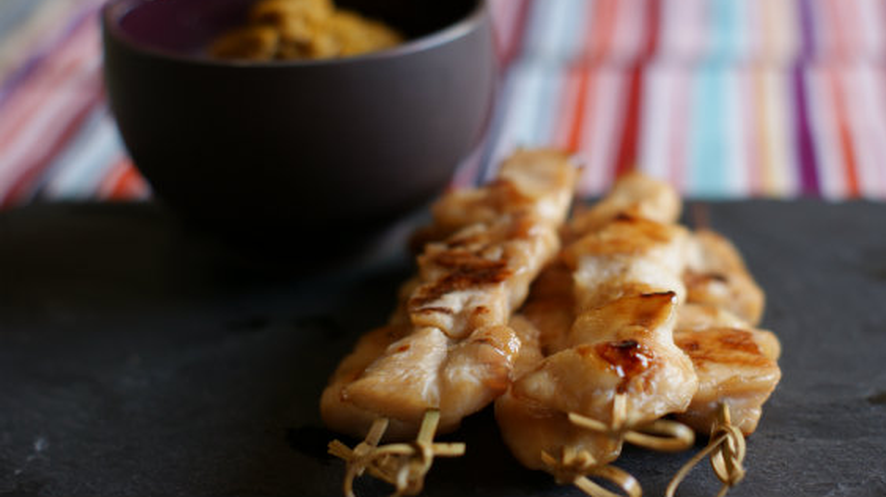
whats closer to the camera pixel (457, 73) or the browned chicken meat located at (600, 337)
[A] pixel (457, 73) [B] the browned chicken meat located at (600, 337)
B
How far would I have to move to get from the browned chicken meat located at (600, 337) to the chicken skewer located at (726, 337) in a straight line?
3.0cm
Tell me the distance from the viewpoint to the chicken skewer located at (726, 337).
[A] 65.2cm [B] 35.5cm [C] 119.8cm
B
